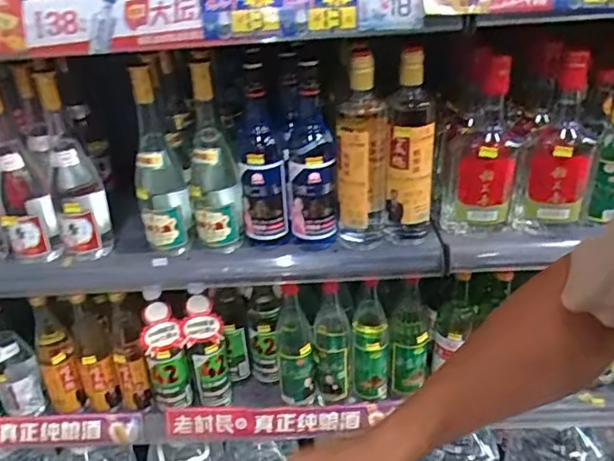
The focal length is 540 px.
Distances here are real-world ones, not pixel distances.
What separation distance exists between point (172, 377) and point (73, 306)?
207 mm

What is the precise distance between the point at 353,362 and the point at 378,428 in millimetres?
517

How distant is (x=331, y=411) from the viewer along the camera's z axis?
3.076 ft

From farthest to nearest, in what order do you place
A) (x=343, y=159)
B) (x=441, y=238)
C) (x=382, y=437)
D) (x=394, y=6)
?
(x=441, y=238)
(x=343, y=159)
(x=394, y=6)
(x=382, y=437)

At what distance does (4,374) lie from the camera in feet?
2.955

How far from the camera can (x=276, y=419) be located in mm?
935

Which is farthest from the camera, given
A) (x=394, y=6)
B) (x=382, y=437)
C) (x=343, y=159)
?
(x=343, y=159)

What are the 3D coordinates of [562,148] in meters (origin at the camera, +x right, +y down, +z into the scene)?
(0.330, -0.105, 0.716)

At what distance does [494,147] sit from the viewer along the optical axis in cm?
72.1

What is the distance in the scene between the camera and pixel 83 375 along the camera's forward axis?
0.926m

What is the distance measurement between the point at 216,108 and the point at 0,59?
1.051 ft

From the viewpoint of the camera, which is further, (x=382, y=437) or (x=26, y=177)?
(x=26, y=177)

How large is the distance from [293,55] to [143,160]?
0.797 ft

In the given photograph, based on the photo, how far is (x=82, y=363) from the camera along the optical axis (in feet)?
2.968

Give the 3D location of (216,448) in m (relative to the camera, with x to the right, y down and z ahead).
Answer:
(-0.171, 0.410, 1.006)

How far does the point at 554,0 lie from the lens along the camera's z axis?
592mm

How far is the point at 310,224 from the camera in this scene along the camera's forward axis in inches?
29.93

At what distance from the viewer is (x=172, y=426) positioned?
0.948 metres

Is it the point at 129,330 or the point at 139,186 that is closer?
the point at 139,186

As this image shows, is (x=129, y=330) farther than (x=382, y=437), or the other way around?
(x=129, y=330)

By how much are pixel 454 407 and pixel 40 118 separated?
2.258 feet

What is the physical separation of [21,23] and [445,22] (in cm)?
48.4

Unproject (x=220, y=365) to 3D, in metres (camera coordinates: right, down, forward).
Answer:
(-0.151, 0.234, 0.928)
